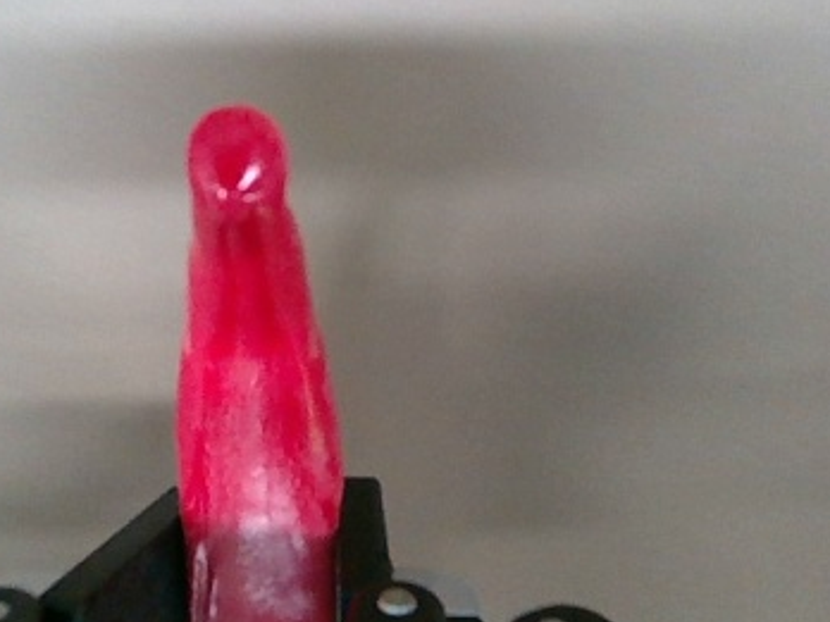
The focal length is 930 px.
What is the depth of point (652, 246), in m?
0.194
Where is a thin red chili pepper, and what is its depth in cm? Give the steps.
Pixel: (254, 413)
Opposite edges: (177, 425), (337, 425)
Size in the image = 337 - 177 = 160 px
Actual size: about 2.4 cm
Distance from the camera = focal length * actual size / size in the image = 930 * 2.4 / 160 = 13.9 cm
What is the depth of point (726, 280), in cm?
19.6
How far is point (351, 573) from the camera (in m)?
0.128
